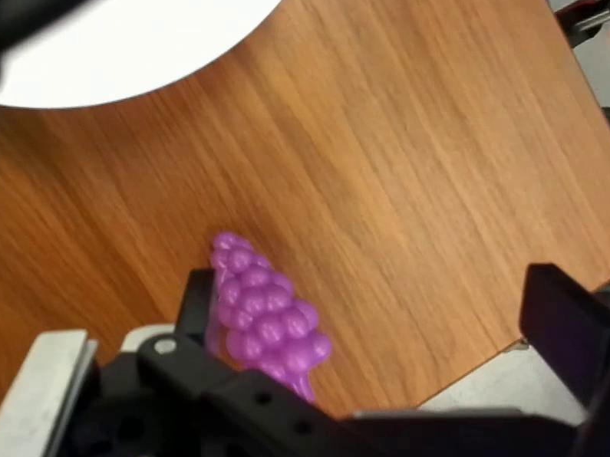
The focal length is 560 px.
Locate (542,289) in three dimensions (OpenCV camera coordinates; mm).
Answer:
(61, 16, 149)

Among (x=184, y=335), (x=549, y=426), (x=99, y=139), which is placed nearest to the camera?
(x=549, y=426)

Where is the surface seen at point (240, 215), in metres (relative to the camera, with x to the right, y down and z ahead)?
(-0.031, -0.006, 0.270)

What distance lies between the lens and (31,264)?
256 mm

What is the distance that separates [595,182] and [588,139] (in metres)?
0.02

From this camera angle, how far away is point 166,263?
10.47 inches

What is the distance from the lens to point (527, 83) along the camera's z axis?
0.945ft

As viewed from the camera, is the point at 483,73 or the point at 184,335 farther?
the point at 483,73

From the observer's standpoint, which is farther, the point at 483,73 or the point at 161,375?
the point at 483,73

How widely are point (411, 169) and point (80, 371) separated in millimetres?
209

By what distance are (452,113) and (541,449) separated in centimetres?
21.9

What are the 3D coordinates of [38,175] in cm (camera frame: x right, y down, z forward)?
(-12.2, -2.5, 25.3)

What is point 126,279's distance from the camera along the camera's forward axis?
0.865ft

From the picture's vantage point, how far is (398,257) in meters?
0.28

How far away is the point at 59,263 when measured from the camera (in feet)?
0.85

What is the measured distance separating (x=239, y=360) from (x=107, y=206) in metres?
0.09

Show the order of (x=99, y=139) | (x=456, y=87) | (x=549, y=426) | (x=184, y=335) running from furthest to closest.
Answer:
1. (x=456, y=87)
2. (x=99, y=139)
3. (x=184, y=335)
4. (x=549, y=426)

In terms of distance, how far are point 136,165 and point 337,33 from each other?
4.51 inches

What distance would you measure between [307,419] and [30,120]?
0.729ft

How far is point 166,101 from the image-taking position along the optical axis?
0.26 meters

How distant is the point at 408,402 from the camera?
0.29 metres

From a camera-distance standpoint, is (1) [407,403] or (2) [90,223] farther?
(1) [407,403]

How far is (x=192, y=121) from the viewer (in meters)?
0.26
